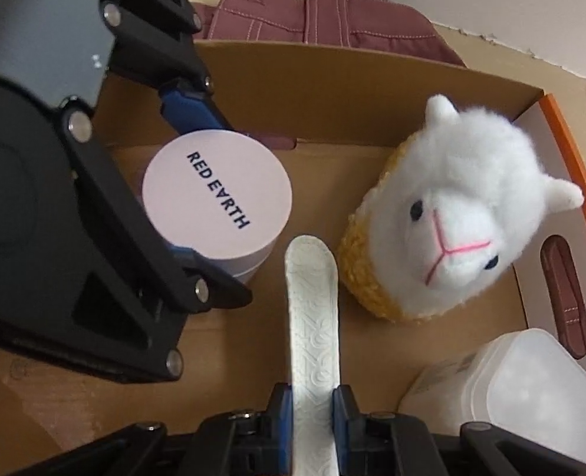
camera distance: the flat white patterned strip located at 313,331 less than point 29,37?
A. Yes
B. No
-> B
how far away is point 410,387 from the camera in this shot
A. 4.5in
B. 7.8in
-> B
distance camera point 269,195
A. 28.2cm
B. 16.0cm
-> B
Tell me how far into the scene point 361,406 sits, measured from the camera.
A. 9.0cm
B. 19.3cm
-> B
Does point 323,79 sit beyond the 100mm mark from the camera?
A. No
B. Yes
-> B
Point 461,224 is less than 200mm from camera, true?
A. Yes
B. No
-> A
